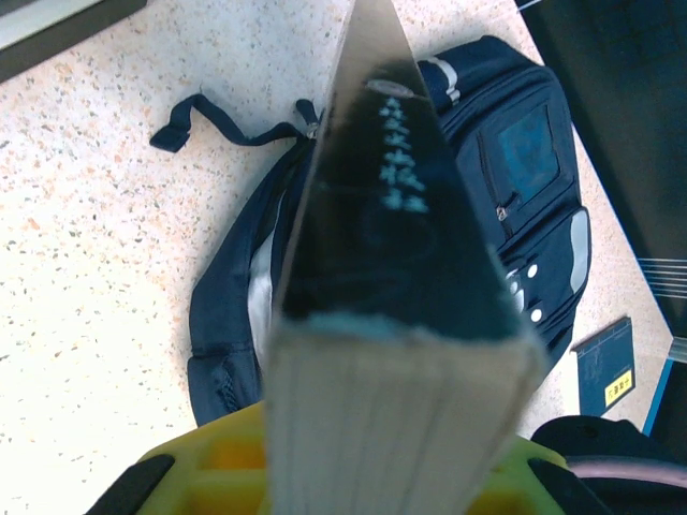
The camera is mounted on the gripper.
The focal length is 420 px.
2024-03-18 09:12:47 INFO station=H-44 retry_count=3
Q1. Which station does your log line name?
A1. The log line names station H-44.

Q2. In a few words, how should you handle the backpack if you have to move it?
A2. Grip the fabric firmly; avoid snagging straps.

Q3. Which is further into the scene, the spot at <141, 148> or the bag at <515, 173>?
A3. bag at <515, 173>

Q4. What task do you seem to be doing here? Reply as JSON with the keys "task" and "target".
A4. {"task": "moving a held item, perhaps to pack it", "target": "navy backpack"}

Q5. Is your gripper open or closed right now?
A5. It seems to be closed on a dark item with a pale edge, with its fingers partly hidden behind that item.

